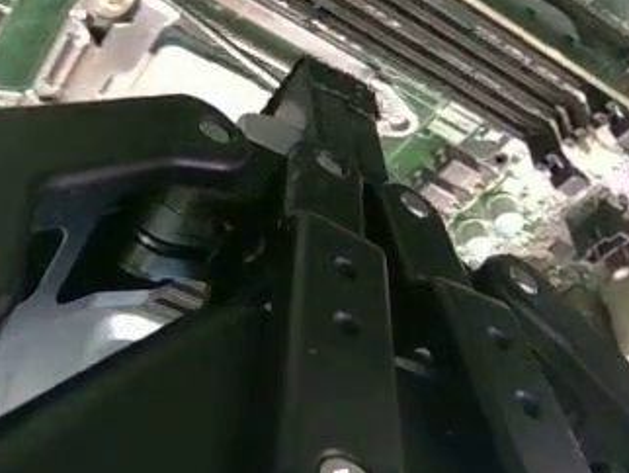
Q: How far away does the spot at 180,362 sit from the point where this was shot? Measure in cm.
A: 8.0 cm
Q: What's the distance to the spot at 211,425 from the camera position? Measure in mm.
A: 75 mm
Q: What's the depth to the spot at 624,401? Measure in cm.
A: 10.8 cm
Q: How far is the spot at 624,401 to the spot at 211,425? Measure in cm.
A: 6.0 cm
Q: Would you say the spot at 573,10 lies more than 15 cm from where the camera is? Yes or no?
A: Yes
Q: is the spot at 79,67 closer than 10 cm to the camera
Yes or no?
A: No
